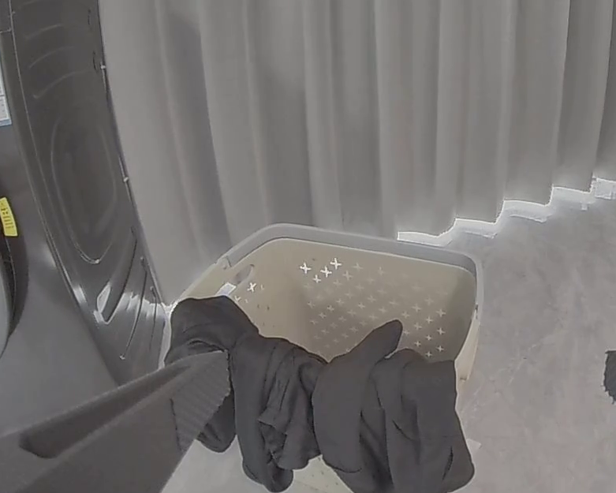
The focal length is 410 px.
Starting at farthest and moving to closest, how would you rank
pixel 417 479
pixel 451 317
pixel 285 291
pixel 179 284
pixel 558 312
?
pixel 179 284 > pixel 558 312 > pixel 285 291 > pixel 451 317 > pixel 417 479

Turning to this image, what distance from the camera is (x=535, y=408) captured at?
0.692 meters

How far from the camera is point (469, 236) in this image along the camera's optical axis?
4.123 ft

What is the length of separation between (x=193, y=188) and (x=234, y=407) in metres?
0.647

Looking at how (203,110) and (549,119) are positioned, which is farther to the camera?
(549,119)

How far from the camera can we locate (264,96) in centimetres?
98.4

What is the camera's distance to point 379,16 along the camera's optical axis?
86.2 cm

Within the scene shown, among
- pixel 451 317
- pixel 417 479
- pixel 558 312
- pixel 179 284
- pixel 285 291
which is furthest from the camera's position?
pixel 179 284

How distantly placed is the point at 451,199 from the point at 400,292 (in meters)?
0.650

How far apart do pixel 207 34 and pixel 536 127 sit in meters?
1.028

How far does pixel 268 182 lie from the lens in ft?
3.629

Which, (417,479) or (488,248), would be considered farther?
(488,248)

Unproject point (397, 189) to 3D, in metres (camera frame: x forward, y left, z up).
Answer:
(1.132, -0.250, 0.156)

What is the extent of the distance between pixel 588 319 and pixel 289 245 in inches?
28.26

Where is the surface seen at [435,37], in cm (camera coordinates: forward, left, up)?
(94.4, -32.1, 54.5)

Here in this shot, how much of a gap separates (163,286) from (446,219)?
828mm

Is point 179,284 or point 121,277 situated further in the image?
point 179,284

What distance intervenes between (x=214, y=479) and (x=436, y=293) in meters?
0.500

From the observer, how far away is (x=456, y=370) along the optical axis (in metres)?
0.385

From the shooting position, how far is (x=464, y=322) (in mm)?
580

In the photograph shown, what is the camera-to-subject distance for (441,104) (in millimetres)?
1031

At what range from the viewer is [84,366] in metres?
0.667

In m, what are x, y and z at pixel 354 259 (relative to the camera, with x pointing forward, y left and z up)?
(0.674, -0.074, -0.021)
